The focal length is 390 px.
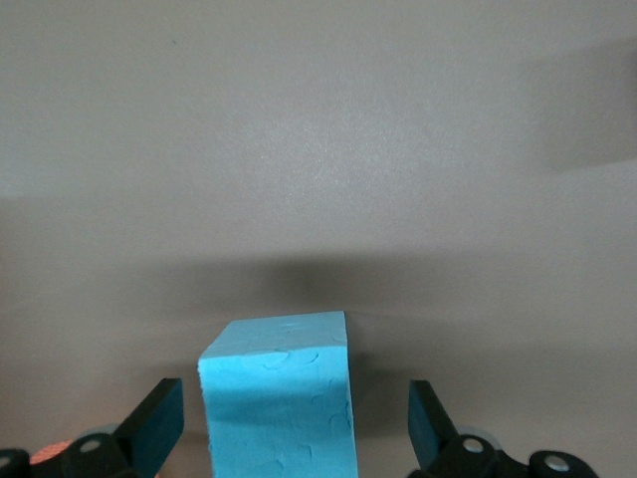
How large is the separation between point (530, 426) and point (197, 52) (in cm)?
26.9

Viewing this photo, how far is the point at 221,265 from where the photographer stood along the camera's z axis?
0.206 metres

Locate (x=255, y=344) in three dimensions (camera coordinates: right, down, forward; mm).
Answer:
(-28, 42, 162)

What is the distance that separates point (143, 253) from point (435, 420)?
16.5 centimetres

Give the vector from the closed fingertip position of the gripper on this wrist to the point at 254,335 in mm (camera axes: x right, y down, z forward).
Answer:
(-20, -20, 12)

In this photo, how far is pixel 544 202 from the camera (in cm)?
20.1

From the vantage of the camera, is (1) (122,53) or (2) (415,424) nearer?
(2) (415,424)

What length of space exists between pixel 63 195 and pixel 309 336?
15.3 centimetres

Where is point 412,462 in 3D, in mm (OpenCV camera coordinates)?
(51, 122, 213)

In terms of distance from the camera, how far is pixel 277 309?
0.208 meters

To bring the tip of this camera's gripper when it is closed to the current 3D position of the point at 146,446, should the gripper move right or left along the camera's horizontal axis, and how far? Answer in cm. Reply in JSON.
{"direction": "left", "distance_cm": 4.4}

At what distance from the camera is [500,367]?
8.21 inches

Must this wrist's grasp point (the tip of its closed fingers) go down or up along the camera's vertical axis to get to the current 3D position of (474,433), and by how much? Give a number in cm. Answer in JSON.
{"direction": "down", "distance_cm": 4.0}

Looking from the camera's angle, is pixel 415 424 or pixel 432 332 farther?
pixel 432 332

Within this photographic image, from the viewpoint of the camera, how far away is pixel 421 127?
0.654 ft

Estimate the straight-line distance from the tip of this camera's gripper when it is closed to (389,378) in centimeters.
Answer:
6.7

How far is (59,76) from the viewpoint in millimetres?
200

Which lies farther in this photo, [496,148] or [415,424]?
[496,148]

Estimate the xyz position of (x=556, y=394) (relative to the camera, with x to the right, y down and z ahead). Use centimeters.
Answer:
(12.9, 8.3, 20.9)

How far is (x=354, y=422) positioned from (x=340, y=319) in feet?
0.214

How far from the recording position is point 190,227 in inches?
8.07

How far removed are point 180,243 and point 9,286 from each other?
0.322 feet

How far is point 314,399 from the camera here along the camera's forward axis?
0.148m

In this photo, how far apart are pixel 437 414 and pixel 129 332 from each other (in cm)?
16.7

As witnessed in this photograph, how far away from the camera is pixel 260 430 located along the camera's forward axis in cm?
14.8
